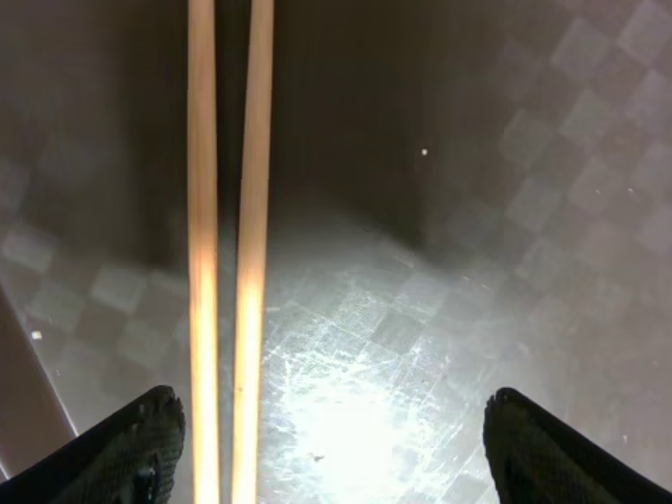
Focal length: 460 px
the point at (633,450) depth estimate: 0.150 m.
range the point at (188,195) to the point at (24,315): 0.058 m.
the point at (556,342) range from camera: 0.138 m.
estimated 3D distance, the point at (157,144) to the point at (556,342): 0.126 m.
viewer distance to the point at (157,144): 0.114 m.
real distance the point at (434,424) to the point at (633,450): 0.069 m.
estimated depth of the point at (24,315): 0.123 m.
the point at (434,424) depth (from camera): 0.142 m.
